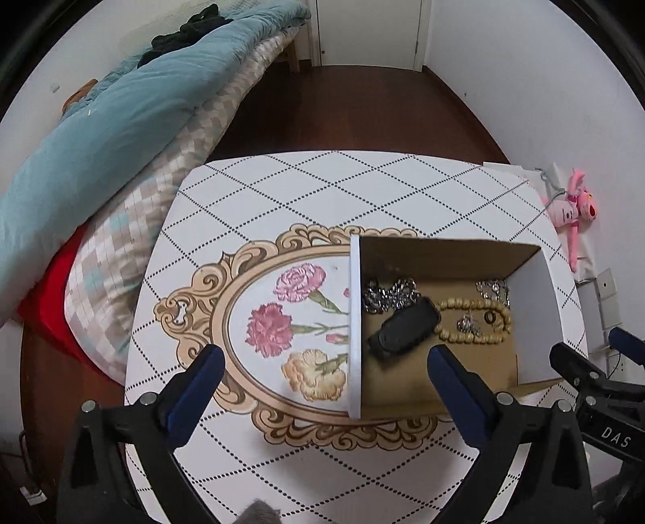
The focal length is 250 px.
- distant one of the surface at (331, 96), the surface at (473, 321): The surface at (331, 96)
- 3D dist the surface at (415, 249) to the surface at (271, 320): 136 millimetres
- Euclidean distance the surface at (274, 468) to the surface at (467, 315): 222 millimetres
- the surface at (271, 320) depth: 215 millimetres
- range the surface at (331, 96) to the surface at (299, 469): 1634 millimetres
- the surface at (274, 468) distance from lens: 158 millimetres
